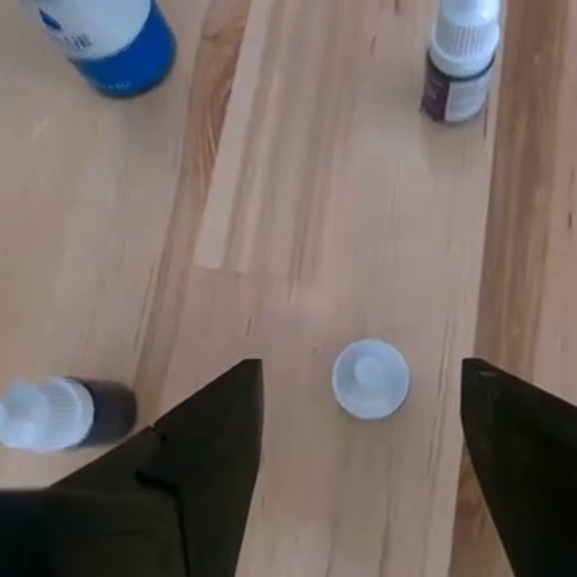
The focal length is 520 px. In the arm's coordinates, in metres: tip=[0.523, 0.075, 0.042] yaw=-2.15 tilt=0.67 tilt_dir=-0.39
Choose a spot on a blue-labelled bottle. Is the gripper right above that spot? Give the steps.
Blue-labelled bottle: at (111, 34)
Going straight down, the gripper lands at: (369, 382)
Offset right in the picture ~ -0.071 m
Offset up in the picture ~ 0.102 m
Picture right, in the arm's axes = (cos(yaw), sin(yaw)) = (cos(-2.15), sin(-2.15)) = (-0.547, -0.837)
Picture up, in the arm's axes = (-sin(yaw), cos(yaw)) = (0.837, -0.547)
Move = offset right * picture right + offset up * picture up = -0.071 * (-0.547, -0.837) + 0.102 * (0.837, -0.547) = (0.124, 0.004) m
New position = tip + move = (0.523, 0.075) + (0.124, 0.004) = (0.647, 0.079) m
Length of the move = sqrt(0.124**2 + 0.004**2) = 0.124 m
Lined up (within 0.02 m)? 0.124 >= 0.02, so no
